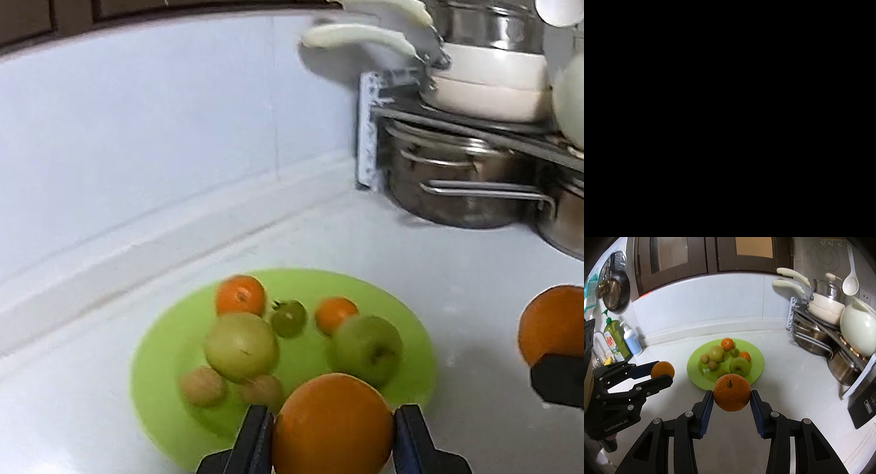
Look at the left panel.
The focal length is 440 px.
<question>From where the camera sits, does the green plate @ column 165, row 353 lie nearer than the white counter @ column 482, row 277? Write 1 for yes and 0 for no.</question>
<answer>1</answer>
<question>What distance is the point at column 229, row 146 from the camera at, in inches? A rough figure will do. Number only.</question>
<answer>19</answer>
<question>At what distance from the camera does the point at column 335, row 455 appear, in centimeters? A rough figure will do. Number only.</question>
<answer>10</answer>
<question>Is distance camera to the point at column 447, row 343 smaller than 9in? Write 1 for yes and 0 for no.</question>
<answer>0</answer>
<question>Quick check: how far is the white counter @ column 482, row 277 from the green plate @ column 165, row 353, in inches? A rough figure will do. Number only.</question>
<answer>12</answer>
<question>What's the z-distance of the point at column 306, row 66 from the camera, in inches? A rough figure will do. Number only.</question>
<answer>20</answer>
